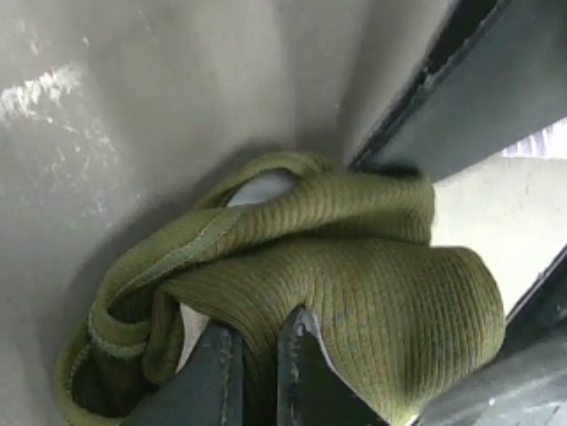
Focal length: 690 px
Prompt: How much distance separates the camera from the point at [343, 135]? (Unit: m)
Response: 0.181

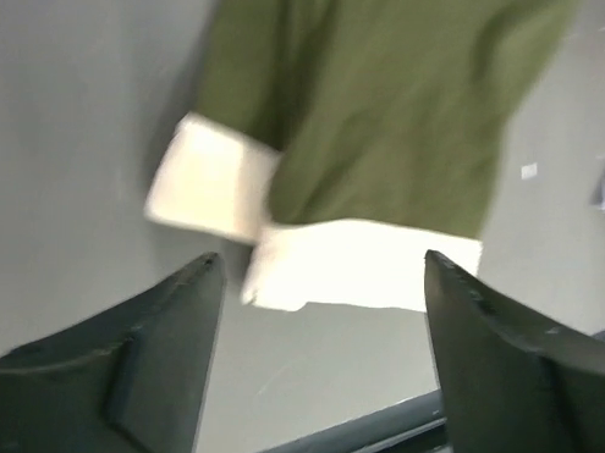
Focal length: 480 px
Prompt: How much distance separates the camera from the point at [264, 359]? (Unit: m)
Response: 0.214

